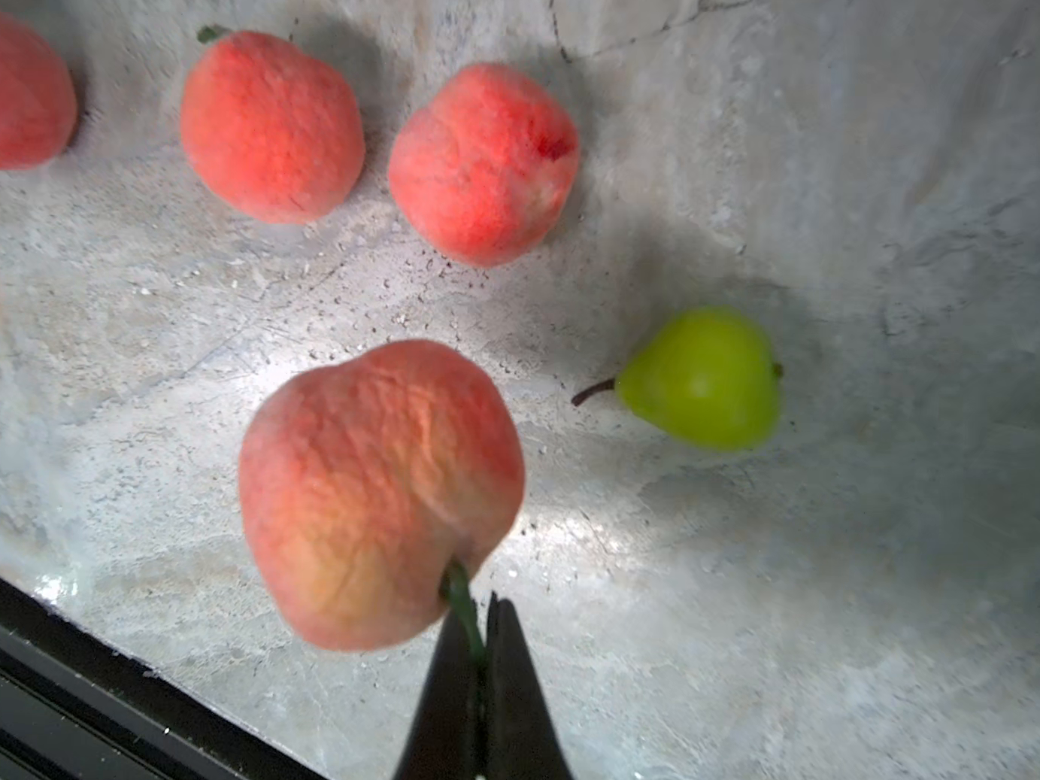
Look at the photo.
For a two-finger grasp, how wide is the peach at (x=485, y=150) (millimeters)? No need to be exact. Tell me briefly. -> I'd say 38 millimetres.
Taking depth into account, what's the distance between the peach at (x=485, y=150) and the small green pear at (x=701, y=382) (millimeters)? No need to be exact. Tell me briefly. -> Roughly 64 millimetres.
The small green pear at (x=701, y=382) — depth (millimeters)? No need to be exact. Tell me briefly. -> It's 109 millimetres away.
